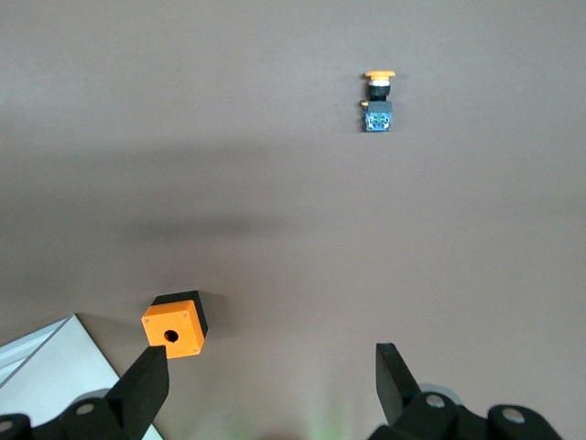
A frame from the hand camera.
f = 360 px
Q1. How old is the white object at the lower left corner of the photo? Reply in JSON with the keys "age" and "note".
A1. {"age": null, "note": "The photo can't show how old the white object is."}

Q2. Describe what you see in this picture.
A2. A plain grey surface takes up most of the view, with a small blue, black and yellow part near the top and an orange and black box with a round hole toward the lower left. A white object with straight edges pokes in at the lower left corner. Two black gripper fingers reach in from the bottom edge.

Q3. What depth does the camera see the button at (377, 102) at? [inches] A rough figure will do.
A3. around 19 inches

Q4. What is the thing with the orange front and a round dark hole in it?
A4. It is a small box with an orange front and a black back.

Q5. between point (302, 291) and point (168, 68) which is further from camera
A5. point (302, 291)

